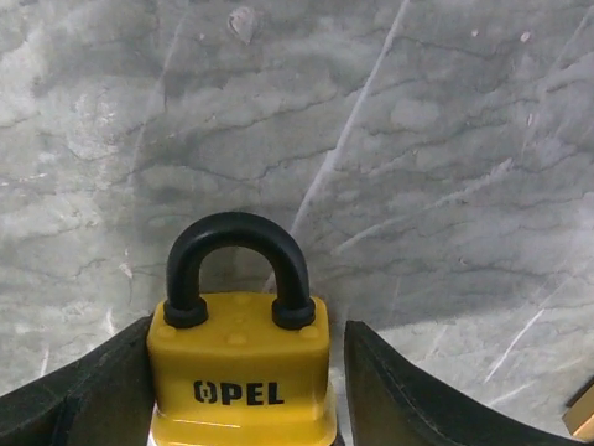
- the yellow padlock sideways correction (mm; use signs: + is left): +2
